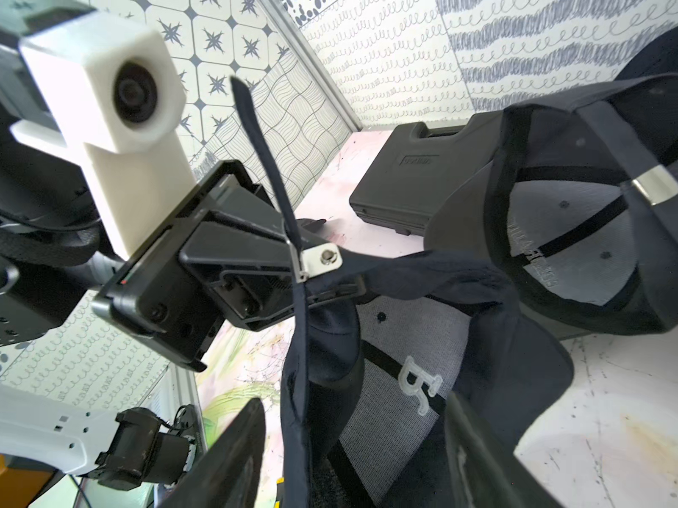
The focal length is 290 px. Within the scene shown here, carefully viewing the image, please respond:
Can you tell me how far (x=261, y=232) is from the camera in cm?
13.6

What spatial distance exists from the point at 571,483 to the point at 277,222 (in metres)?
0.29

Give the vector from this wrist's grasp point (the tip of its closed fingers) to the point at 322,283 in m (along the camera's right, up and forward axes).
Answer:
(-0.012, 0.037, 0.025)

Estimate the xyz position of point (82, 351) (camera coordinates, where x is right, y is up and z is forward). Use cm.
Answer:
(-56.8, -20.2, 66.1)

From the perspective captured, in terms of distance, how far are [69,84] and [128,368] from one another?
0.83m

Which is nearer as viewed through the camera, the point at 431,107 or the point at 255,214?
the point at 255,214

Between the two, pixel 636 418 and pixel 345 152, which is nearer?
pixel 636 418

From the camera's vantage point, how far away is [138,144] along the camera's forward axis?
10.0 cm

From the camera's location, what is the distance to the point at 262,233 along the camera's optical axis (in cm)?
13.6

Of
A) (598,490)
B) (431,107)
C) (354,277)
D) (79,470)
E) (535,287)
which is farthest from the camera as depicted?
(431,107)

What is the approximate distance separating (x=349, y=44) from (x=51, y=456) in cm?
79.2

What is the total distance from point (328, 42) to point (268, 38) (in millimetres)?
148

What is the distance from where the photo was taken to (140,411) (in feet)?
1.53

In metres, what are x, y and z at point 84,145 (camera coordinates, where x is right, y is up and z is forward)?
(-0.083, 0.033, 0.096)

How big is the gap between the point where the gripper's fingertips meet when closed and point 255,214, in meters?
0.09

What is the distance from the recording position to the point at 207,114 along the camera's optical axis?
659 millimetres

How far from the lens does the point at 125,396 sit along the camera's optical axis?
73.6cm

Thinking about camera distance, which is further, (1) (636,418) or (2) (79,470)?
(2) (79,470)

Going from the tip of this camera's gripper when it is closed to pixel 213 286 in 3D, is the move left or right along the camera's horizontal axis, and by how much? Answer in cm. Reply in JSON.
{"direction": "left", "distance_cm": 6.4}

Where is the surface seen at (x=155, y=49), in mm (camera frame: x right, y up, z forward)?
(-59, 62, 94)

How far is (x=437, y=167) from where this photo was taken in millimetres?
409

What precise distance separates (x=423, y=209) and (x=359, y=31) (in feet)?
1.35

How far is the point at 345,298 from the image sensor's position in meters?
0.14

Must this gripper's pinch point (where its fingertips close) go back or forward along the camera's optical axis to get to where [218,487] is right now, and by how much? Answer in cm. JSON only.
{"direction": "back", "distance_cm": 3.0}

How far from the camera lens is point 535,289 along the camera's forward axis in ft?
0.94

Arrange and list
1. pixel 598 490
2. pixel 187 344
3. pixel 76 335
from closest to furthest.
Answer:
pixel 187 344 < pixel 598 490 < pixel 76 335

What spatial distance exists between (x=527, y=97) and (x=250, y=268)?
0.52 meters
